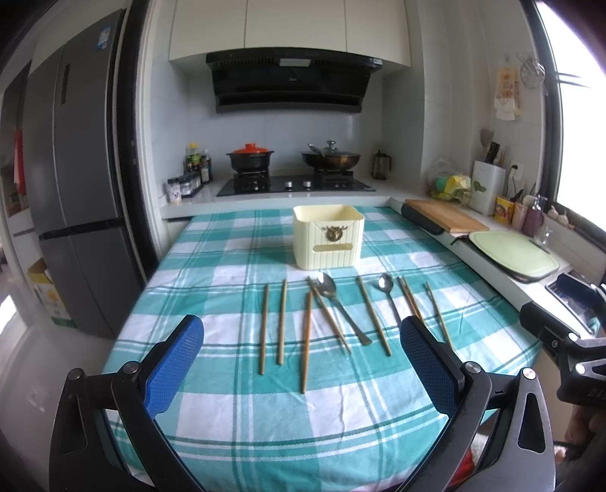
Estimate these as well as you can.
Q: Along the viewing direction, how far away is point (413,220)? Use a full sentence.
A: The camera is separated from point (413,220) by 0.827 m.
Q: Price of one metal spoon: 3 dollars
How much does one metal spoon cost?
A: 3 dollars
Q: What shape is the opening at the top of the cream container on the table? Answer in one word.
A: Rectangular
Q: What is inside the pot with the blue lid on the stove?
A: The lid is orange-red, not blue, and the contents are hidden.
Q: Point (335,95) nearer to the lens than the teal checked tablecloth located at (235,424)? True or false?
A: false
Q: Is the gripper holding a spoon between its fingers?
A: No, it isn't holding one.
